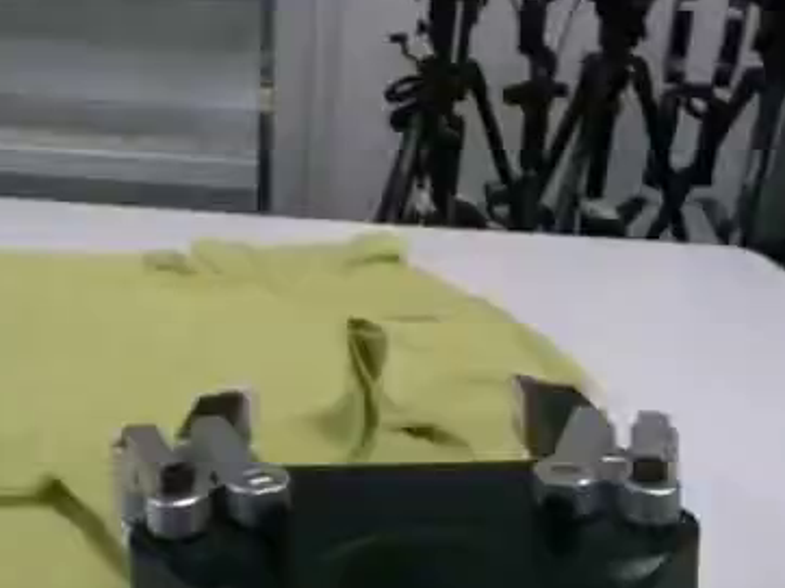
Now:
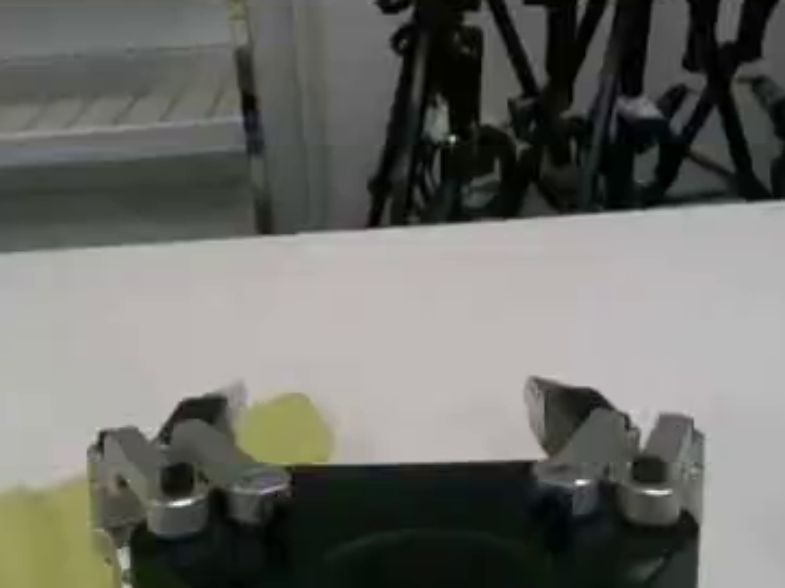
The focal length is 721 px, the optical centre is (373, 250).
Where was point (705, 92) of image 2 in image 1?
[662, 206]
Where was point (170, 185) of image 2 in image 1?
hidden
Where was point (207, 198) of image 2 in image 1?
hidden
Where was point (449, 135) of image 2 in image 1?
[430, 207]
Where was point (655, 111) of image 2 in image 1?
[614, 214]
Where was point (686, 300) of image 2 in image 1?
[559, 284]
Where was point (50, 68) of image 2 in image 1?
[99, 110]
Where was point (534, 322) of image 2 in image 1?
[445, 281]
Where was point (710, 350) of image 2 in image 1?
[563, 308]
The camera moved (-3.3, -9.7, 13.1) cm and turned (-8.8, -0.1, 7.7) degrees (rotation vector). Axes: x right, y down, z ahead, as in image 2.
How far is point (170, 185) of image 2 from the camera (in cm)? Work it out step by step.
Same point in image 1: hidden, so can't triangulate
Depth ≈ 124.8 cm
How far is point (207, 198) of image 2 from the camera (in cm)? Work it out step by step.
Same point in image 1: hidden, so can't triangulate
Depth ≈ 126.1 cm
